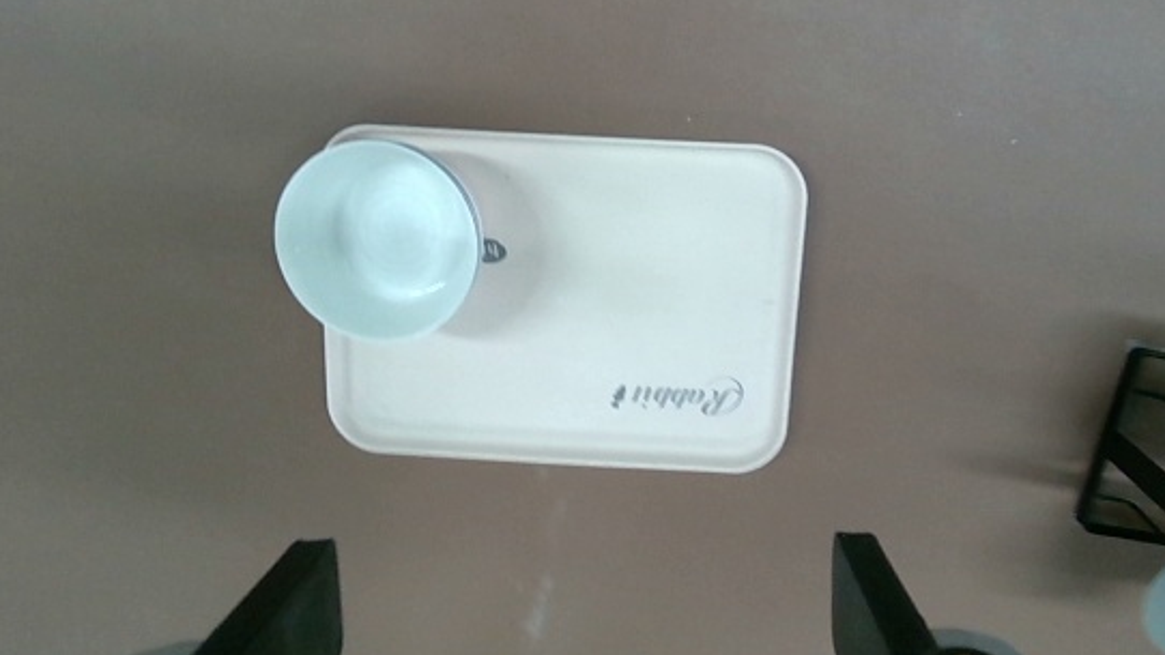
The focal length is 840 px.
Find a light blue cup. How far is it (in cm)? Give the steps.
Position in the image: (375, 226)
Edge pixels: (379, 140), (379, 340)
Size in pixels = 340 − 140 = 200 px
Physical size ≈ 12.0 cm
Depth = focal length × physical size ÷ size in pixels = 840 × 12.0 ÷ 200 = 50.4 cm
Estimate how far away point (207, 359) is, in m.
0.564
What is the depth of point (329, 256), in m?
0.509
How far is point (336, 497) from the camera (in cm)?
58.3
